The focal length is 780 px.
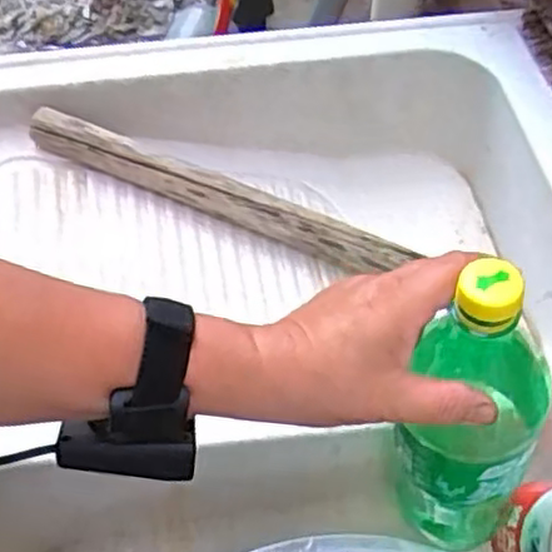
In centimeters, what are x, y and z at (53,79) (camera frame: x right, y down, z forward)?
(-19.6, -17.2, 69.9)

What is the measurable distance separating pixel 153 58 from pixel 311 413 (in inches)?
17.37

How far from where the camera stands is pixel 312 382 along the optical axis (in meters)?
0.360

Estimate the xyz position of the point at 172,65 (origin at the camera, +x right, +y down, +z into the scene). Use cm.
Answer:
(-9.2, -18.5, 70.3)

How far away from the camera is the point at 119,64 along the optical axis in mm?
707

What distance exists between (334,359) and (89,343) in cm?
11.1

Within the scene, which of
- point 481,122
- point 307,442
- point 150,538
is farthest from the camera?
point 481,122

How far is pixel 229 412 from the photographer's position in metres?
0.372

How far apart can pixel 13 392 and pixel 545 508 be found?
0.352 m

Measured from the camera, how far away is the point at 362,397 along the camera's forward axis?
0.365 meters

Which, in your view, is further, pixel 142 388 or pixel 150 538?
pixel 150 538

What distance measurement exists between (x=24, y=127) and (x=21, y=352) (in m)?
0.409

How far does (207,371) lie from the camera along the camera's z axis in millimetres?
355

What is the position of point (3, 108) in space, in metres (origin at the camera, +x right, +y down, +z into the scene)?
(-0.234, -0.143, 0.683)

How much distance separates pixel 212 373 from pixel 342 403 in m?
0.063

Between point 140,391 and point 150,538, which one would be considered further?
point 150,538

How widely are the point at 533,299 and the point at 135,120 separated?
1.272ft

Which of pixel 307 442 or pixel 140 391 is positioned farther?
pixel 307 442

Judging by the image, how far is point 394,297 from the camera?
1.220ft

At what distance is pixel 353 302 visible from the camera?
0.378m

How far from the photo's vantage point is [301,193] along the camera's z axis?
0.779m

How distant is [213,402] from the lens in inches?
14.34

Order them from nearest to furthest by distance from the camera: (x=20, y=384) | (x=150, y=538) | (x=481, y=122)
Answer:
(x=20, y=384)
(x=150, y=538)
(x=481, y=122)
